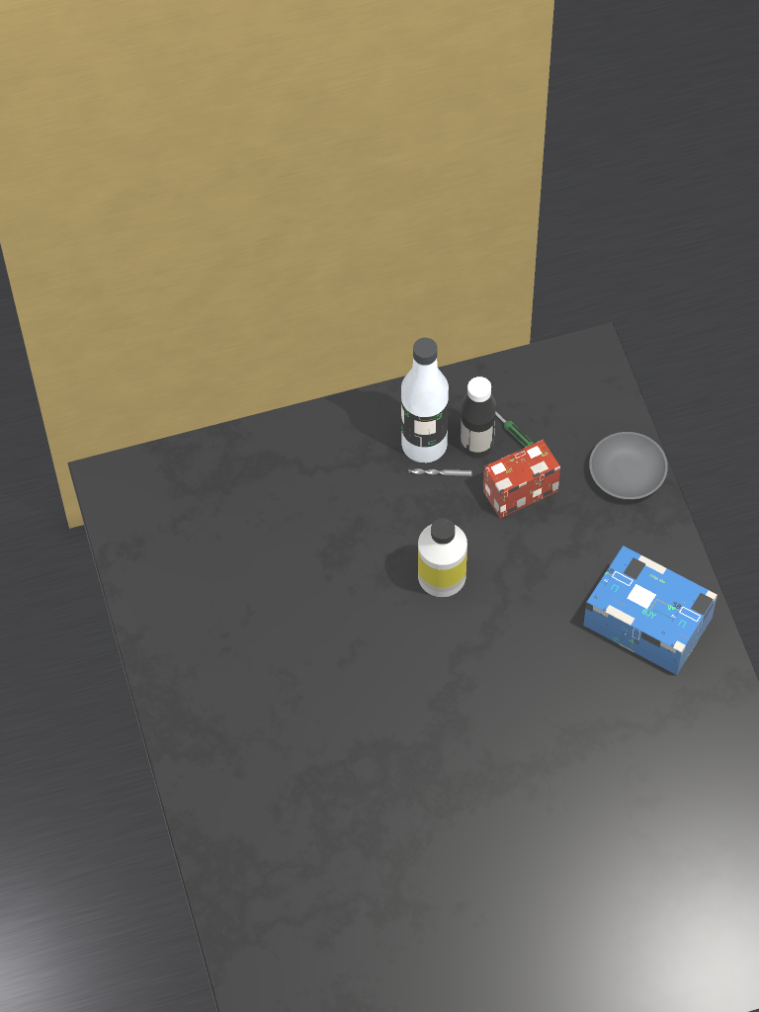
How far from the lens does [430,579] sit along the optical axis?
10.650 ft

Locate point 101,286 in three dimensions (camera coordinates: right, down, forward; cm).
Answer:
(-39.3, -31.1, 363.8)

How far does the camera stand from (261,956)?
3.05m

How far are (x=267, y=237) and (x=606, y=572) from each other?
775 millimetres

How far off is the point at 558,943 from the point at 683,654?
39.6 centimetres

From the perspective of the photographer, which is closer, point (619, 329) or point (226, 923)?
point (226, 923)

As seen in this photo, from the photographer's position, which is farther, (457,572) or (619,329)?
(619,329)

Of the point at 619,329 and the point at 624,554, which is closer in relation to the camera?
the point at 624,554

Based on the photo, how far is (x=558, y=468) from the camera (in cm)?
329.9

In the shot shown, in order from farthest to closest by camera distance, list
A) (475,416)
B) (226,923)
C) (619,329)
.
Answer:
(619,329), (475,416), (226,923)

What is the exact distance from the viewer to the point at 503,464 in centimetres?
329.8

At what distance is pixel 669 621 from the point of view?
318.5 cm

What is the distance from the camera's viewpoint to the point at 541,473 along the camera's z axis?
10.796ft

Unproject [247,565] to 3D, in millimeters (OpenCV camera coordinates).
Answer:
(-169, 77, 3305)

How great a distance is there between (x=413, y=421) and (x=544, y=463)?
0.575ft

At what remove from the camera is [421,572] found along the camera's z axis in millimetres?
3254

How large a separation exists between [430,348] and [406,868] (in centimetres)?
63.8

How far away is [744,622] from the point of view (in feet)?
13.40

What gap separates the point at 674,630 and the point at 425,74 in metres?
0.83

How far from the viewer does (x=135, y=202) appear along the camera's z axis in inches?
137.65

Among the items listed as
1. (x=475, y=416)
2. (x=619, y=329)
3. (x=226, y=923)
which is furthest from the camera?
(x=619, y=329)

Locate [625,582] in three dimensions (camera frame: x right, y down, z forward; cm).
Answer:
(30.6, 9.6, 321.2)

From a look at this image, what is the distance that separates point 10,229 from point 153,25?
411 mm
